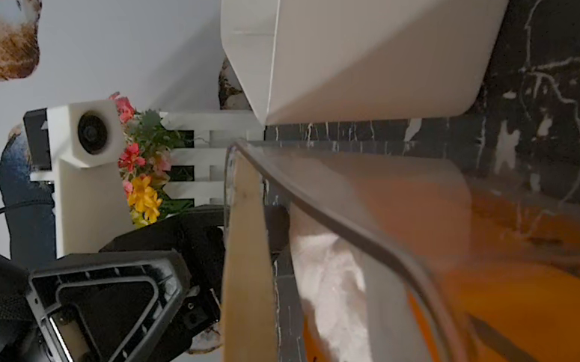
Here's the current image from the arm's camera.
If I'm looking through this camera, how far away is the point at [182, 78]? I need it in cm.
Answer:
It's 70.6cm away.
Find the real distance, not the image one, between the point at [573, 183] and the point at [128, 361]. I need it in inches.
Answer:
Just about 7.6in.
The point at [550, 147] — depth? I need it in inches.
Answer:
I'd estimate 7.6in.
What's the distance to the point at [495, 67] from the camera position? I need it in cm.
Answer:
22.2cm.
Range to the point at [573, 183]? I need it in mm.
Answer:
Estimated at 182mm.
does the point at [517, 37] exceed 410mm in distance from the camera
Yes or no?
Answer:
No
